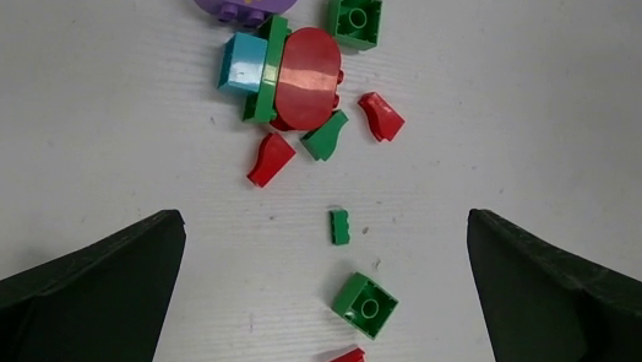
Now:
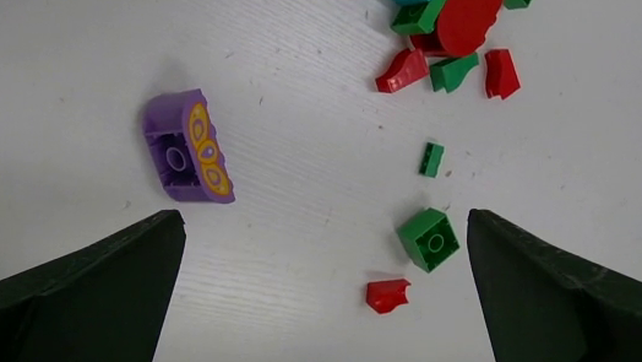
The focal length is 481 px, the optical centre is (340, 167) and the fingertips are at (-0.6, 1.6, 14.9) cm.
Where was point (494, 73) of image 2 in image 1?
[372, 117]
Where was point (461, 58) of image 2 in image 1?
[322, 125]
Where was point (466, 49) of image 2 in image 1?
[321, 116]
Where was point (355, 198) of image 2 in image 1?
[273, 293]
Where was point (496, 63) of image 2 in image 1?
[370, 108]
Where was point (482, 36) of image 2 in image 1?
[333, 96]
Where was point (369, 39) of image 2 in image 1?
[224, 143]
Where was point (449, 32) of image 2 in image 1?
[294, 109]
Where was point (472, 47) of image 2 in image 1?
[327, 111]
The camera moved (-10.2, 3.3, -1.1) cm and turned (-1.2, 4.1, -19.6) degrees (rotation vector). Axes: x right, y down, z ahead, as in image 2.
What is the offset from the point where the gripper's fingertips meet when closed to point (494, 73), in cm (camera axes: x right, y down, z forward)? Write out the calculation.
Same point in image 1: (372, 117)
Lens distortion: small
Corrected for the turn = (372, 117) rotated by (1.2, -4.1, 19.6) degrees = (355, 115)
Disparity in x = 355 − 494 = -139 px
Pixels from centre = 355 − 340 = 15 px
Depth = (focal length × move right − pixels from centre × move ahead) / disparity = (481 × (-10.2) − 15 × (-1.1)) / (-139) = (-4906.2 − (-16.5)) / (-139) = -4889.7 / (-139) = 35.2 cm
Right of the camera = (x − centre x) × depth / focal length = (494 − 340) × 35.2 / 481 = 11.3 cm
Down from the camera = (y − centre y) × depth / focal length = (73 − 167) × 35.2 / 481 = -6.9 cm
Offset = (right, down, depth) − fingertips = (11.3, -6.9, 35.2) − (-0.6, 1.6, 14.9) = (11.9, -8.5, 20.3) cm
Between the fingers? no
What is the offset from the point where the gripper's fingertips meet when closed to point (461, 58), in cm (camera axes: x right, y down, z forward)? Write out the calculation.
Same point in image 1: (322, 125)
Lens distortion: small
Corrected for the turn = (322, 125) rotated by (1.2, -4.1, 19.6) degrees = (305, 105)
Disparity in x = 305 − 461 = -156 px
Pixels from centre = 305 − 340 = -35 px
Depth = (focal length × move right − pixels from centre × move ahead) / disparity = (481 × (-10.2) − (-35) × (-1.1)) / (-156) = (-4906.2 − 38.5) / (-156) = -4944.7 / (-156) = 31.7 cm
Right of the camera = (x − centre x) × depth / focal length = (461 − 340) × 31.7 / 481 = 8.0 cm
Down from the camera = (y − centre y) × depth / focal length = (58 − 167) × 31.7 / 481 = -7.2 cm
Offset = (right, down, depth) − fingertips = (8.0, -7.2, 31.7) − (-0.6, 1.6, 14.9) = (8.6, -8.8, 16.8) cm
Between the fingers? no
